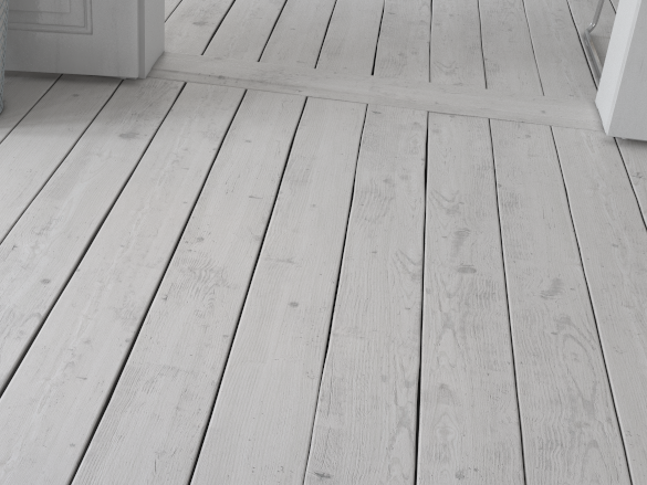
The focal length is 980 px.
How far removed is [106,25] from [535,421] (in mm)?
1609

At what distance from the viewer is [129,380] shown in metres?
1.71

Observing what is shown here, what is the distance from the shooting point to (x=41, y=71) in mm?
2700

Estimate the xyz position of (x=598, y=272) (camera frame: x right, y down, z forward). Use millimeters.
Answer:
(592, 63, 2121)

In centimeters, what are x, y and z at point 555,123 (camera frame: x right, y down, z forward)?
(65, -34, 276)

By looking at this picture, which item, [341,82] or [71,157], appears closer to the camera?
[71,157]

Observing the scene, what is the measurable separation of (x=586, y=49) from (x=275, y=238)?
166 cm

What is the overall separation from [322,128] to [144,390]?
1116 mm

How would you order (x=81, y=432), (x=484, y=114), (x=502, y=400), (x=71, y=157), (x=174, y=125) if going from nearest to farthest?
(x=81, y=432) → (x=502, y=400) → (x=71, y=157) → (x=174, y=125) → (x=484, y=114)

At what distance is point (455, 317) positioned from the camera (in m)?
1.94

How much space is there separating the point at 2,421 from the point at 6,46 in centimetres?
121

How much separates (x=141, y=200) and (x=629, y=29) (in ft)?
4.47

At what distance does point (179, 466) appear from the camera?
155cm

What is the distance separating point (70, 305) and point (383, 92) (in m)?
1.29

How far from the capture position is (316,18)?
3.34 meters

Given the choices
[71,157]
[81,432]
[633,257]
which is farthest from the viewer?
[71,157]

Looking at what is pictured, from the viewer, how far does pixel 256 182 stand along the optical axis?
7.64 feet

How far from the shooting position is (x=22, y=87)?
266 cm

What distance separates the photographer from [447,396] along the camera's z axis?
68.4 inches

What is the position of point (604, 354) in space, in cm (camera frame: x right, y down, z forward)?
(53, 21, 188)

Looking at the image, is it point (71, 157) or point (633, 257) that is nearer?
point (633, 257)

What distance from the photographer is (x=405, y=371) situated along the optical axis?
1.78 m

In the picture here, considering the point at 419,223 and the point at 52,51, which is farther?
the point at 52,51
